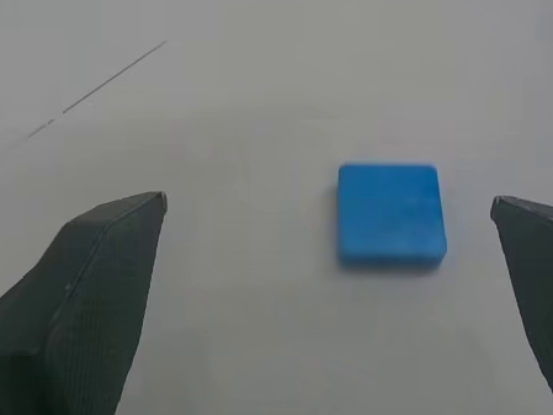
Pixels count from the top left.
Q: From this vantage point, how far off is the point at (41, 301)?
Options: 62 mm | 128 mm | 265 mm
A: 62 mm
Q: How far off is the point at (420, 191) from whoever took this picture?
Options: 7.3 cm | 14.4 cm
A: 14.4 cm
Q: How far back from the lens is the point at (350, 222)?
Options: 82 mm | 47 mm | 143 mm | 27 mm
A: 143 mm
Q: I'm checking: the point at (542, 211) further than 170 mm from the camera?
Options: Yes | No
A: No
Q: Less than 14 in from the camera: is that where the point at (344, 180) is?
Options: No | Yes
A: Yes
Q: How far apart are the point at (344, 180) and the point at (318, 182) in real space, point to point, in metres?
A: 0.011 m
